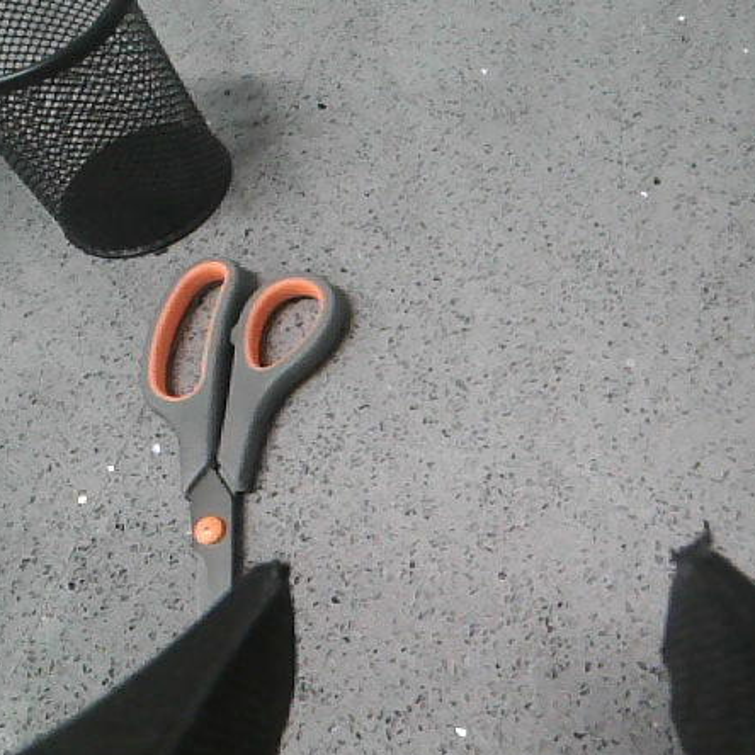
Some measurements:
How big is the sideways gap from the hand to the scissors, and which way?
Answer:
Left: 97 mm
the depth at the scissors?
Answer:
Roughly 311 mm
